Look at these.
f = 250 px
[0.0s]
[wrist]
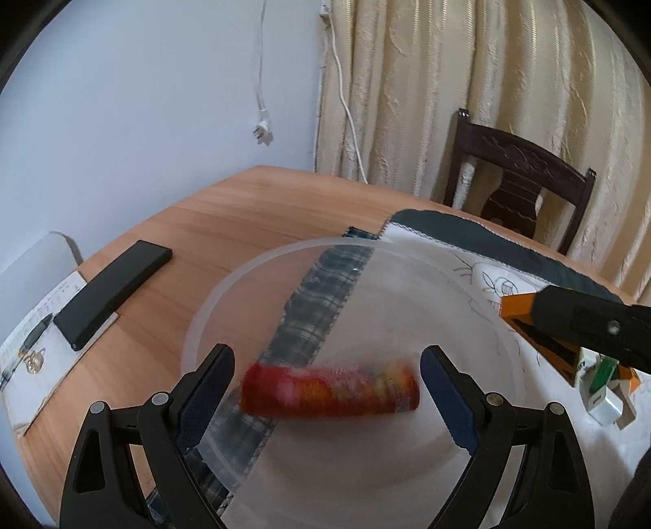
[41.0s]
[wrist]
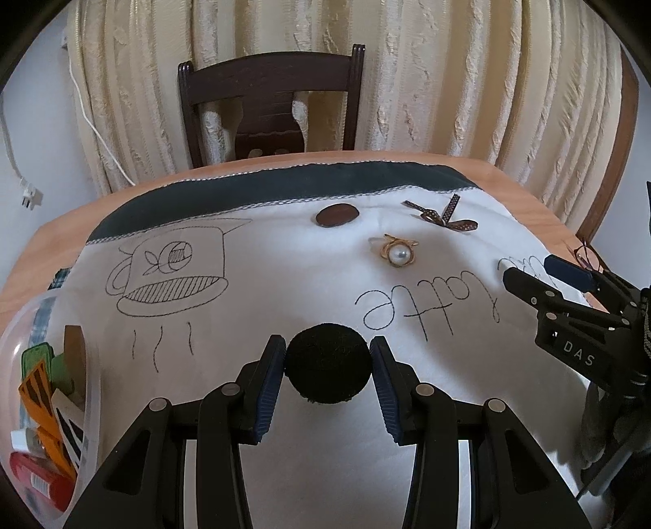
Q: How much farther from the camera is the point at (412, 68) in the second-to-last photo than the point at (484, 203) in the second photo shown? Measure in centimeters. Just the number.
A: 13.6
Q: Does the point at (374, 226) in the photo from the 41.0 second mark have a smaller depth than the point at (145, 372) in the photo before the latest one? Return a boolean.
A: false
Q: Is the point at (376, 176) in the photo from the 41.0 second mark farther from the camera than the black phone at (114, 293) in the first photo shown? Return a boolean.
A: true
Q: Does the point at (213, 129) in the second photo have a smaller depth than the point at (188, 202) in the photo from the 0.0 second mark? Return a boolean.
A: false
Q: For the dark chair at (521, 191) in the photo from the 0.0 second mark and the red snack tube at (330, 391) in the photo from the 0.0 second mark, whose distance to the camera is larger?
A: dark chair
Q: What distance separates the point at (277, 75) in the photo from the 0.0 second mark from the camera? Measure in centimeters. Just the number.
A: 46.8
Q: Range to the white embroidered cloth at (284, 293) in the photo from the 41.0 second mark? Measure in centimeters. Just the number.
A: 18.6
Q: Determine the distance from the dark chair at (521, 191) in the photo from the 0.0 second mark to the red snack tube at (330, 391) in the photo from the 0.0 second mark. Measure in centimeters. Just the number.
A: 63.2
